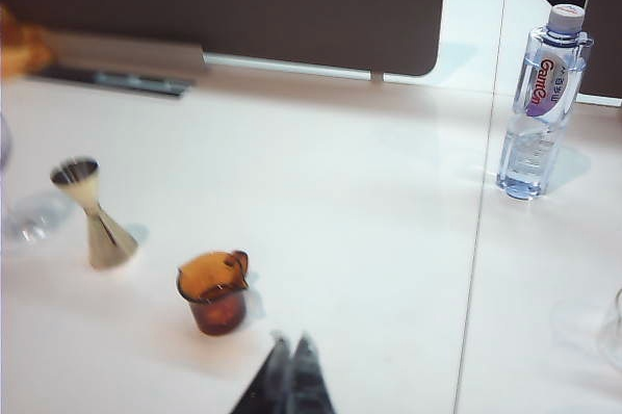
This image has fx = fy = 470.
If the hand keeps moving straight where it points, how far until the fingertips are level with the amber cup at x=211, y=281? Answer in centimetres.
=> 26.8 centimetres
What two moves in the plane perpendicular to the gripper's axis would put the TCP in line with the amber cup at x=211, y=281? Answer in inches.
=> 4.7 inches to the left, then 10.1 inches down
